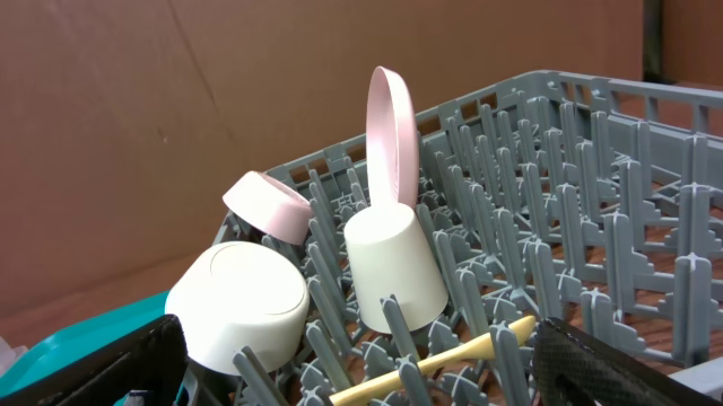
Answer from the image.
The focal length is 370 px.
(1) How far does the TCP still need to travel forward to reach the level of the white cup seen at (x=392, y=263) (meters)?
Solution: 0.154 meters.
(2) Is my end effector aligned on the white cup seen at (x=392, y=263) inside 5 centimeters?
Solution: No.
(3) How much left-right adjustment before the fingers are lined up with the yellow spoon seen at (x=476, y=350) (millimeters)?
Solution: Right: 79 millimeters.
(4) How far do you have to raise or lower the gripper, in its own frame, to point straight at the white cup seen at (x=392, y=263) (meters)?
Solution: Down: 0.082 meters.
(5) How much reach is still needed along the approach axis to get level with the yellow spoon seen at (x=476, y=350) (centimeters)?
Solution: 11.2 centimeters.
